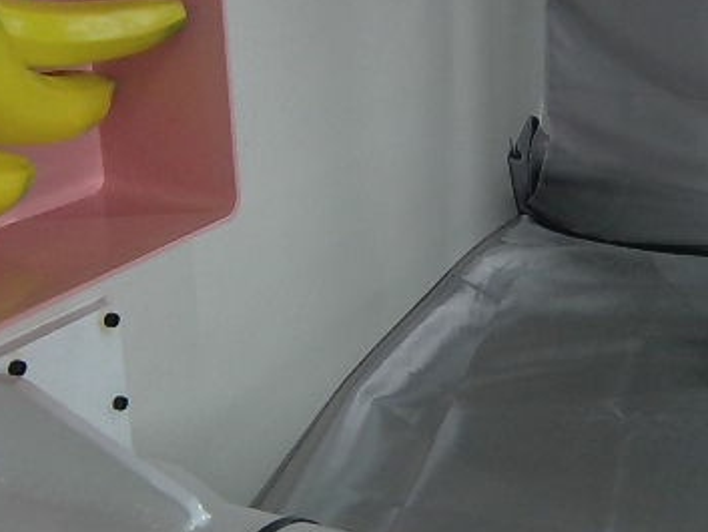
what depth is the point at 678,1 at
In mm, please. Its depth is about 1408 mm.
What's the straight distance from the point at 624,384 over to the point at 678,1 in mm? Roughly 664 mm in a straight line.
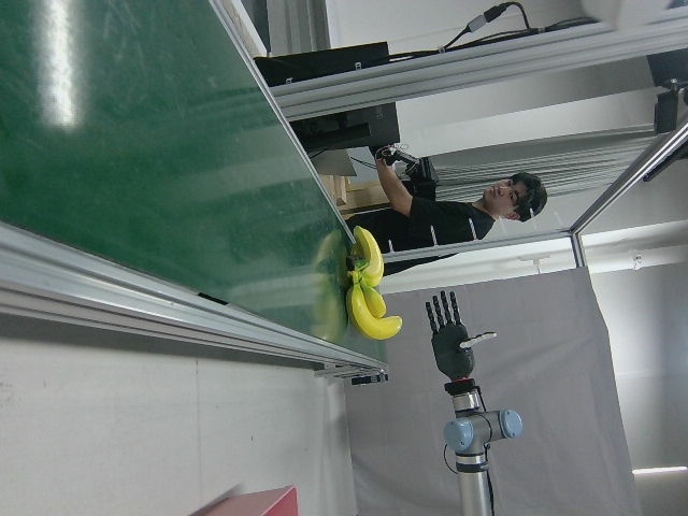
what depth is the point at 57,84 at
In mm, please. Its depth is about 210 mm.
What's the straight distance from the point at 528,479 over to the point at 569,337 in mm? Roughly 501 mm in a straight line.
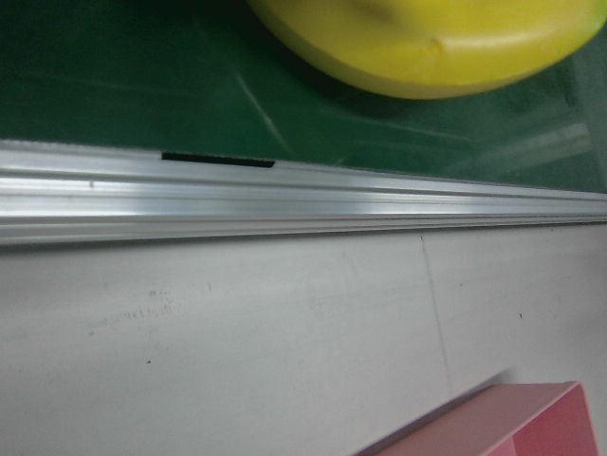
what depth is the point at 35,214 at
In mm, please. Its depth is about 124 mm.
What's the straight distance from the point at 35,214 over to the point at 303,295 in mm? Roughly 318 mm in a straight line.
